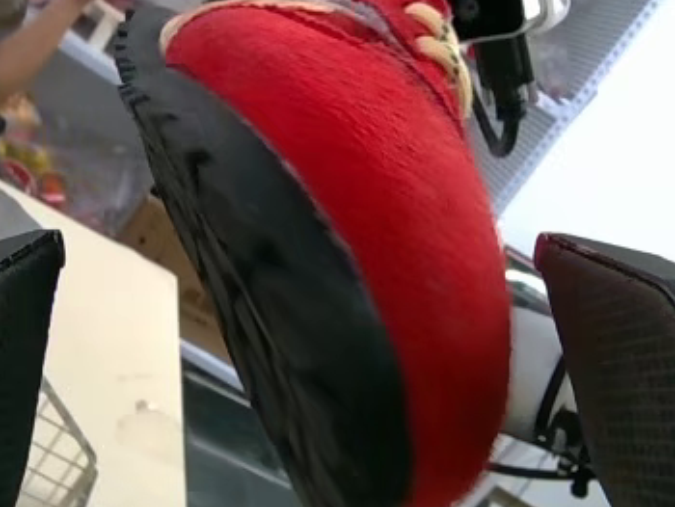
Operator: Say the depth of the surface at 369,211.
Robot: 0.091 metres.
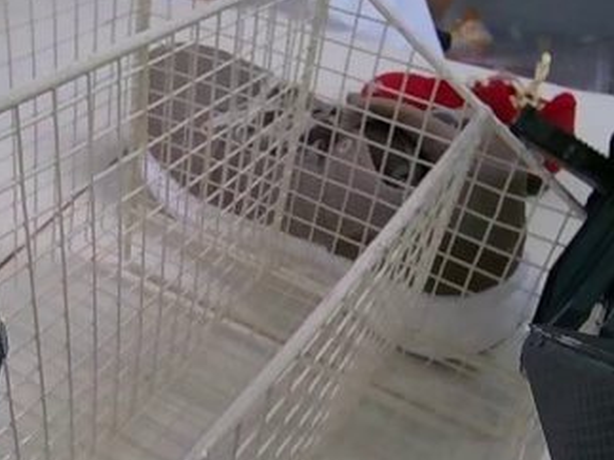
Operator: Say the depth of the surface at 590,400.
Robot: 0.088 metres.
